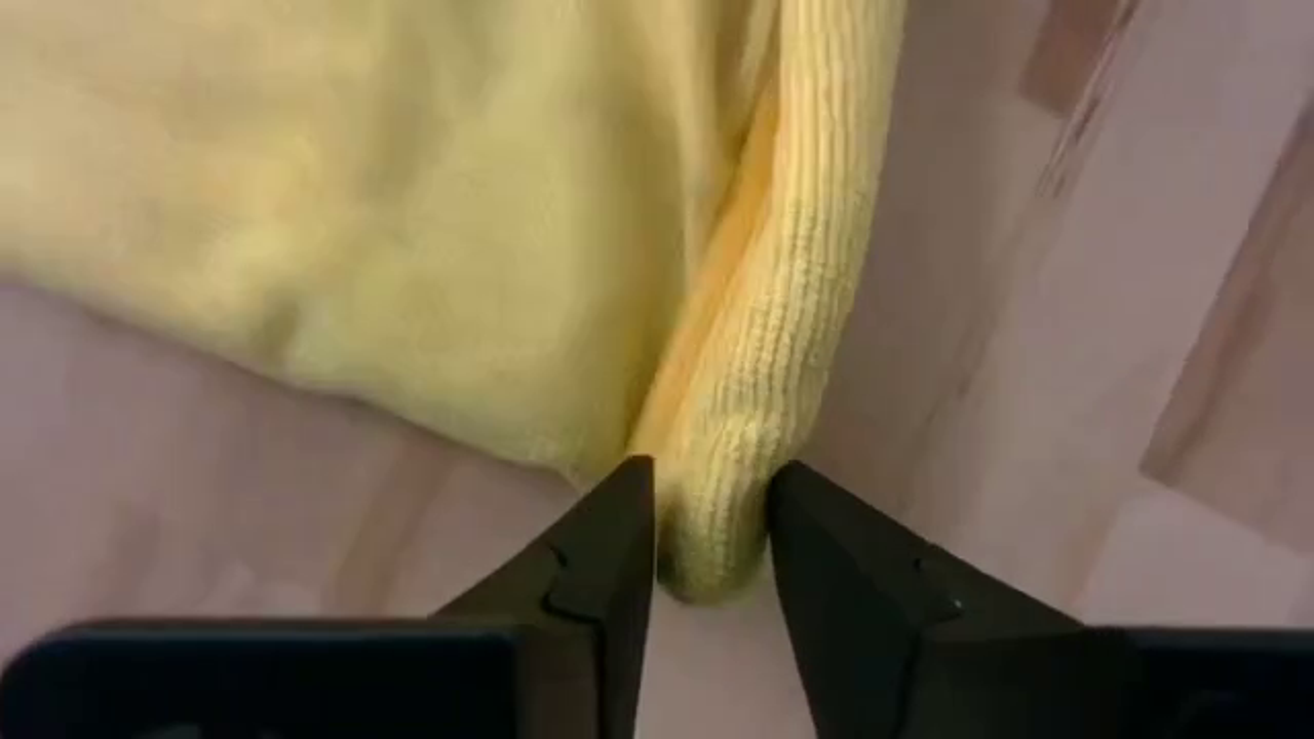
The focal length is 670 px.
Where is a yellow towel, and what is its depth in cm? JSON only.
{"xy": [495, 212], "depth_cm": 11.5}
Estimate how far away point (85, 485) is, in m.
0.116
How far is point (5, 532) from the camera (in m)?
0.115
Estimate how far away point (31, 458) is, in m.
0.115
